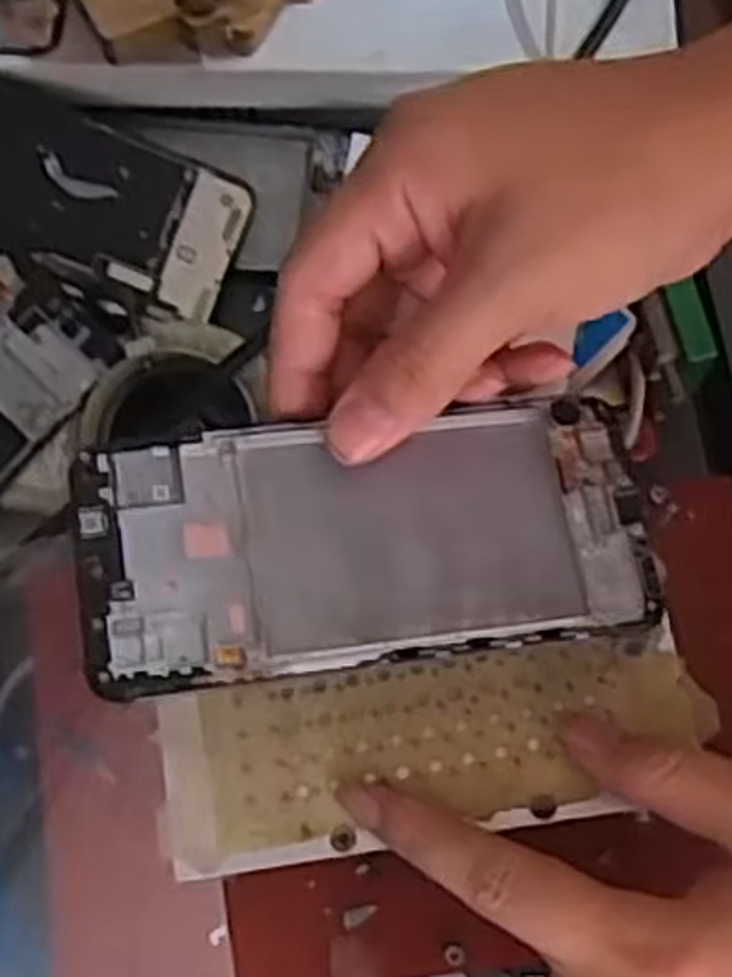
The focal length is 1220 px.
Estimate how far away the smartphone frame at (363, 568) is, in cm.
33.6
